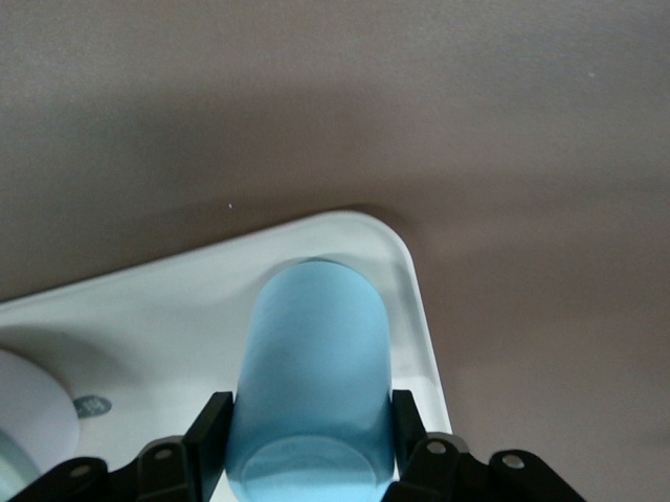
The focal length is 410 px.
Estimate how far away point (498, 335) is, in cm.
22.2
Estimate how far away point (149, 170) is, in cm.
18.2
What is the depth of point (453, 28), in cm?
16.1
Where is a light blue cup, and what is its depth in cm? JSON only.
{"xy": [310, 439], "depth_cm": 11.5}
